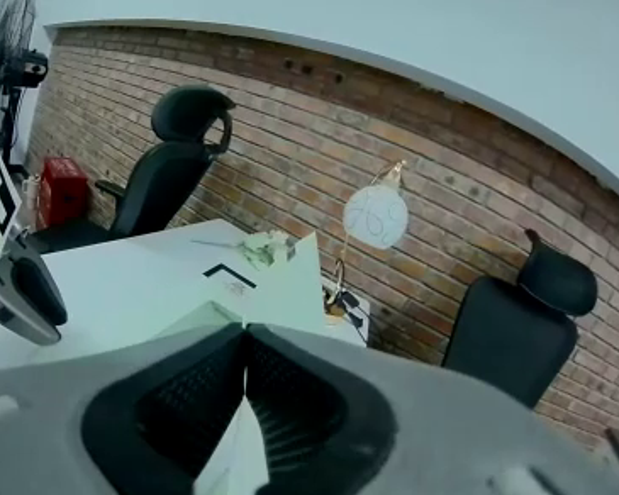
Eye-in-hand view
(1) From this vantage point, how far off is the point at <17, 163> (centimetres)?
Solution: ~139.3 cm
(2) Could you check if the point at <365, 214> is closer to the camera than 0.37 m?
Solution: No
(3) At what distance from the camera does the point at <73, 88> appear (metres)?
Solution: ~1.074 m
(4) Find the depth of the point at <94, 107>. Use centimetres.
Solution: ~104.4 cm
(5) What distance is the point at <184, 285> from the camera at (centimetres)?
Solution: ~50.6 cm
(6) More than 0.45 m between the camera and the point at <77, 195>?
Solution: Yes
